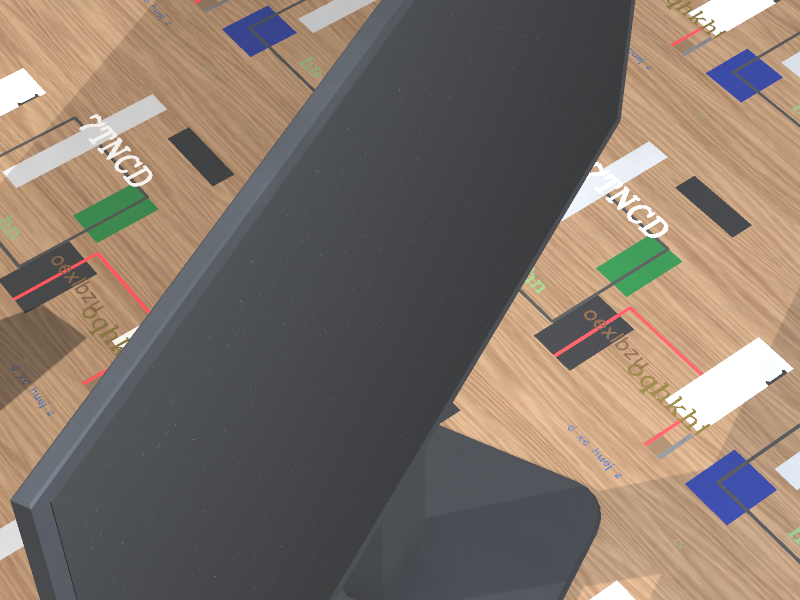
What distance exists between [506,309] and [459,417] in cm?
15.1

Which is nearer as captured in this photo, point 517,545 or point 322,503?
point 322,503

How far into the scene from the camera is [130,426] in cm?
66.5

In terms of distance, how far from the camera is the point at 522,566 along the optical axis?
115.9cm

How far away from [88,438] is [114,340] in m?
0.65

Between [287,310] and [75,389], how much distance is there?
0.52 m

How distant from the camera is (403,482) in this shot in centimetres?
103.5

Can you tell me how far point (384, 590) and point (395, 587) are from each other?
23 mm

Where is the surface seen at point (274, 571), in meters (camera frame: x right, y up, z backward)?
(-0.057, -0.124, -0.878)

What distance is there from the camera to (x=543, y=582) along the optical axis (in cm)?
115.2

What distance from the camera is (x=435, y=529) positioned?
3.858ft

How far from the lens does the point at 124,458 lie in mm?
670

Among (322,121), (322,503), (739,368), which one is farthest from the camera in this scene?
(739,368)

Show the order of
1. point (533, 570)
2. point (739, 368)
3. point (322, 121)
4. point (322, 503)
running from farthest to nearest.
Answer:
point (739, 368), point (533, 570), point (322, 503), point (322, 121)

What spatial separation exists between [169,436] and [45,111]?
2.482 feet

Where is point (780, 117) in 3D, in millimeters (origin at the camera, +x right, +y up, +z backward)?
(279, 134, -1405)

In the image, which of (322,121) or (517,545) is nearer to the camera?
(322,121)

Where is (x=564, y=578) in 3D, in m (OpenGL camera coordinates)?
(0.099, -0.168, -1.154)

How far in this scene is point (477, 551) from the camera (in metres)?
1.17

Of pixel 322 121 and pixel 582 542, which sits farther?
pixel 582 542

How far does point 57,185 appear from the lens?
136.7cm

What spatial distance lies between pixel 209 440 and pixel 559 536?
47.3cm

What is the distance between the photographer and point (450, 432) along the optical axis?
1.22 metres
